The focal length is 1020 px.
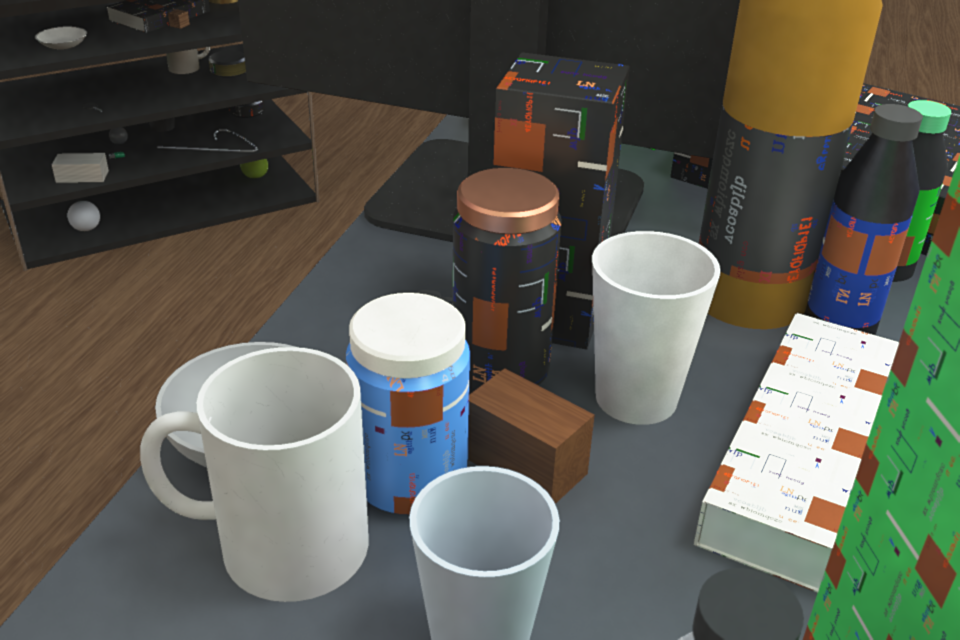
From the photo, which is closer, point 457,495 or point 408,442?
point 457,495

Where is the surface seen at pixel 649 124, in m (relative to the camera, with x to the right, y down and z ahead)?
(0.136, -0.157, 0.816)

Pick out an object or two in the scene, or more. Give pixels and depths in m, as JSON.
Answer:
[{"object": "bottle", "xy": [868, 224], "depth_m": 0.685}, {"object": "cup", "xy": [648, 325], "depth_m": 0.606}]

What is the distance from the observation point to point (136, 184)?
2.179m

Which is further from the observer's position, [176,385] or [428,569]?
[176,385]

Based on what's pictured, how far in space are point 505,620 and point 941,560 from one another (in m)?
0.197

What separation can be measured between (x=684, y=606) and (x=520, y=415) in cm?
13.9

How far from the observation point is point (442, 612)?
47.0cm

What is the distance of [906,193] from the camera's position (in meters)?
0.673

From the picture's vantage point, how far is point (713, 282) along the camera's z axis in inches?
23.87

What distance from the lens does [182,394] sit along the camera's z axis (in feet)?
2.098

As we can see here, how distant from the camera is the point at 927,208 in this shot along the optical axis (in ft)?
2.545

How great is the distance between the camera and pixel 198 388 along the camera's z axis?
65.0cm

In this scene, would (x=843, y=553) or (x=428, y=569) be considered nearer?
(x=843, y=553)

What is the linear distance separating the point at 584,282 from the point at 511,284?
0.089 meters

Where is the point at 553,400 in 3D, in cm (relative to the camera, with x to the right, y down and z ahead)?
(4.4, 4.8, 60.6)

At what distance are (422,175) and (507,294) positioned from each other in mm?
323

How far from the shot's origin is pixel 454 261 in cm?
64.3
